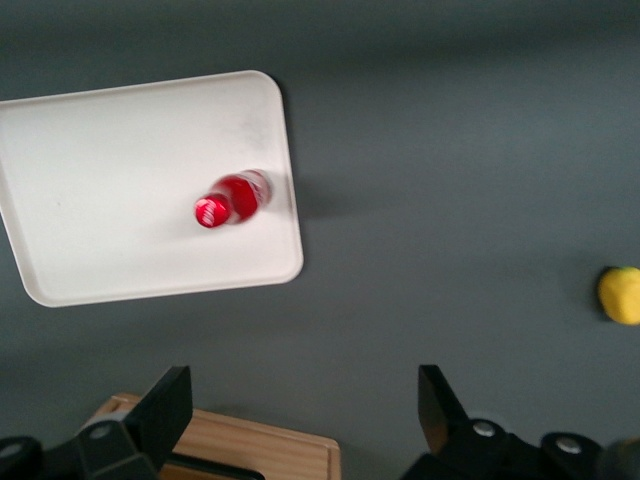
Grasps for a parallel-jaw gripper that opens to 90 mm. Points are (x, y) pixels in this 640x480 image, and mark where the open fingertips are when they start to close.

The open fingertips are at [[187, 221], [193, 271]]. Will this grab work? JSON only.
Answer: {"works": false, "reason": "misses"}

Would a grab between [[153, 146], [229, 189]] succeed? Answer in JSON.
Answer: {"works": false, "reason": "finger_hits_object"}

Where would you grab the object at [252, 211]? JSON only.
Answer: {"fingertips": [[216, 243], [234, 170]]}

